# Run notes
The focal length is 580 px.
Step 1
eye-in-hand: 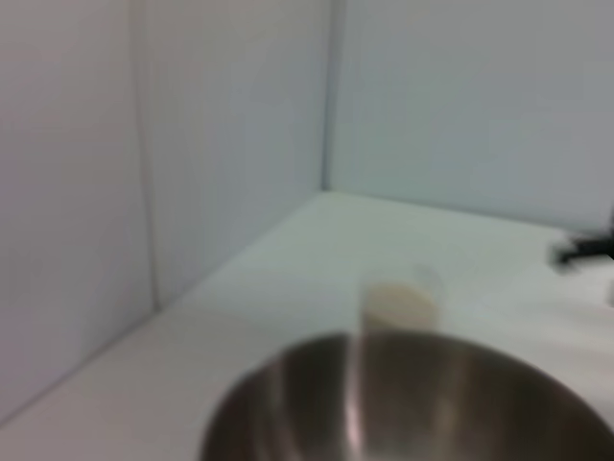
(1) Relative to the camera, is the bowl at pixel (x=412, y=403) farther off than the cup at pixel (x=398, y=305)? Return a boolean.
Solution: False
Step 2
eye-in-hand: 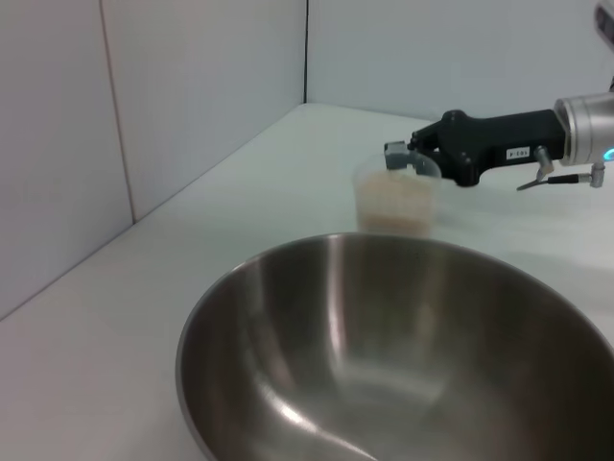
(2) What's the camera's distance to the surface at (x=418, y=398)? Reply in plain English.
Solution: The camera sees the surface at (x=418, y=398) at a depth of 0.377 m.
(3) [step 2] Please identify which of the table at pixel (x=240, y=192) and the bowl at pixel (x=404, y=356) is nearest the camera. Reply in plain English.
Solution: Of the table at pixel (x=240, y=192) and the bowl at pixel (x=404, y=356), the camera is closer to the bowl.
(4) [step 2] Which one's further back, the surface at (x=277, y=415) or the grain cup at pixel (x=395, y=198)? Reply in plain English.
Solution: Of the two, the surface at (x=277, y=415) and the grain cup at pixel (x=395, y=198), the farther is the grain cup at pixel (x=395, y=198).
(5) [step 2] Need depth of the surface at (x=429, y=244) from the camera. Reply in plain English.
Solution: The estimated depth of the surface at (x=429, y=244) from the camera is 0.392 m.
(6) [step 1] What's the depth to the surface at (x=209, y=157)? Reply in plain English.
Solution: Seen from the camera, the surface at (x=209, y=157) lies at a depth of 0.583 m.
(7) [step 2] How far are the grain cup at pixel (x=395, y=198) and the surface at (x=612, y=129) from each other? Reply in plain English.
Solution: Between the grain cup at pixel (x=395, y=198) and the surface at (x=612, y=129), the distance is 0.170 m.
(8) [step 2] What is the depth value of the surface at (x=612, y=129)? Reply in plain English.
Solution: Along the camera's viewing axis, the surface at (x=612, y=129) is 0.449 m out.
